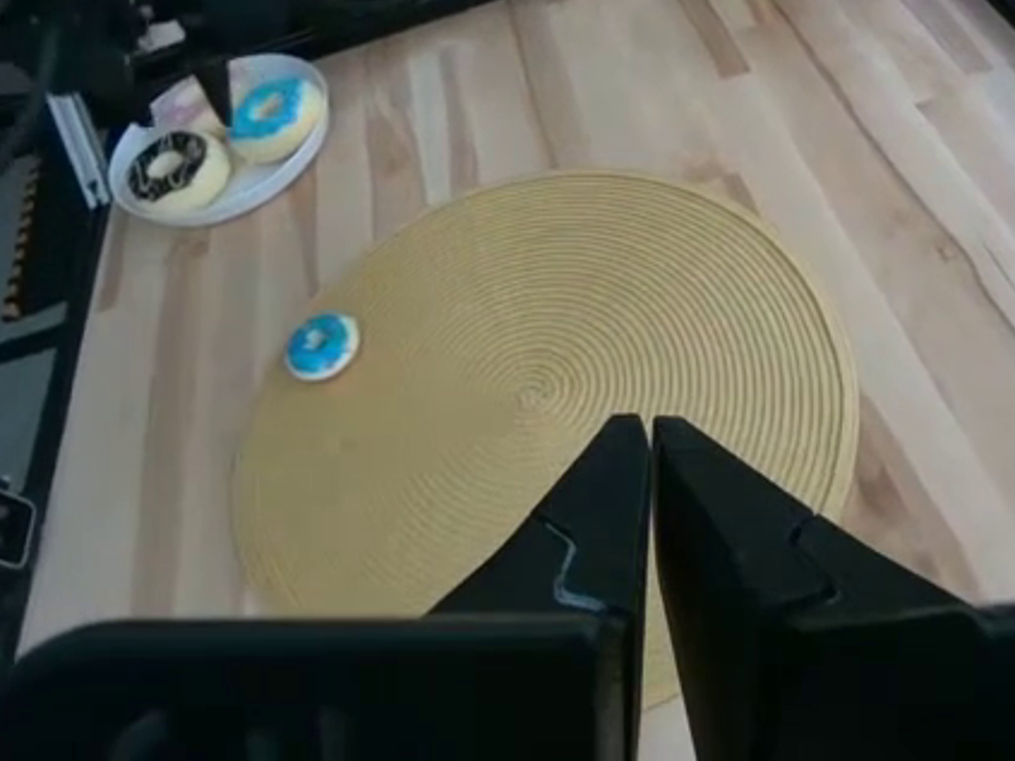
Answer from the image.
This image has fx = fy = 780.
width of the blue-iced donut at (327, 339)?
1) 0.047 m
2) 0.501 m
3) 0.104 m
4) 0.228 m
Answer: 1)
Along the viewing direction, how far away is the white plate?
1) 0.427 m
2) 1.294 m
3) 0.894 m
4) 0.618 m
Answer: 4)
